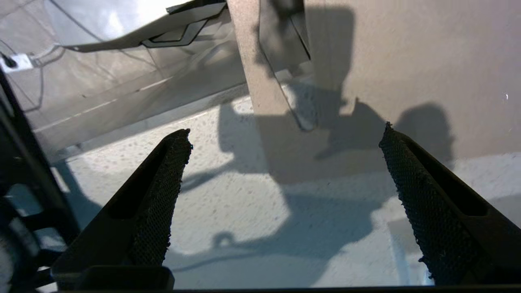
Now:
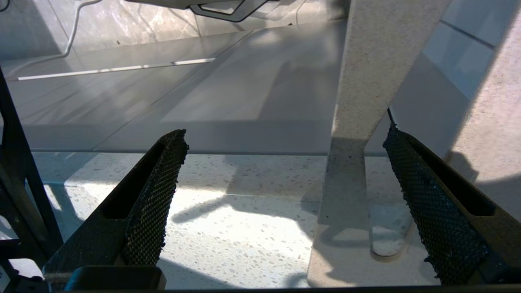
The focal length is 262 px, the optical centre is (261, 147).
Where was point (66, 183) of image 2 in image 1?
[67, 159]
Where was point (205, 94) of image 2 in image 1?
[169, 95]
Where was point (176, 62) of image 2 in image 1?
[140, 89]
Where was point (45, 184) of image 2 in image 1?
[52, 167]
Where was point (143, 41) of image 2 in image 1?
[107, 88]
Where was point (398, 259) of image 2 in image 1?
[323, 128]
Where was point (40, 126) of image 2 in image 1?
hidden
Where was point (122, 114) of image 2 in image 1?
[102, 129]
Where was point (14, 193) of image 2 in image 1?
[31, 162]
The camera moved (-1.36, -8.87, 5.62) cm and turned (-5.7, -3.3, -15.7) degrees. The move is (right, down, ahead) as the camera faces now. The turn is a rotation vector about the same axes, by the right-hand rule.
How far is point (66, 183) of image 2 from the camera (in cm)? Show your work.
In image 1: (67, 159)
Lens distortion: small
Without the rotation = (67, 159) rotated by (5.7, 3.3, 15.7) degrees = (95, 84)
Parallax in y = 84 - 183 = -99 px
Pixels from centre = 84 - 147 = -63 px
Depth = (focal length * move down - pixels from centre * move ahead) / parallax = (262 * (-8.87) - (-63) * 5.62) / (-99) = (-2323.94 - (-354.06)) / (-99) = -1969.88 / (-99) = 19.9 cm
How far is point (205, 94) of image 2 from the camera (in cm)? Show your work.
In image 1: (169, 95)
Lens distortion: small
Without the rotation = (169, 95) rotated by (5.7, 3.3, 15.7) degrees = (204, 47)
Parallax in y = 47 - 94 = -47 px
Pixels from centre = 47 - 147 = -100 px
Depth = (focal length * move down - pixels from centre * move ahead) / parallax = (262 * (-8.87) - (-100) * 5.62) / (-47) = (-2323.94 - (-562)) / (-47) = -1761.94 / (-47) = 37.5 cm
